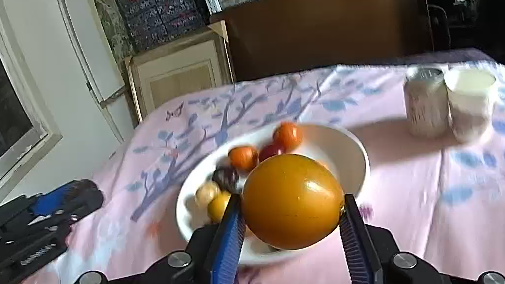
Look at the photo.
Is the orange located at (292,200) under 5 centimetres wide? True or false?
True.
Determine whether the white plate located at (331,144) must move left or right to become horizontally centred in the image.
Left.
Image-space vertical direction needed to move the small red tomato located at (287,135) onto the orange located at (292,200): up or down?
Down.
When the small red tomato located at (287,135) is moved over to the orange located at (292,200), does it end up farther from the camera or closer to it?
Closer.
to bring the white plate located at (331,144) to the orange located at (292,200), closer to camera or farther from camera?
Closer.
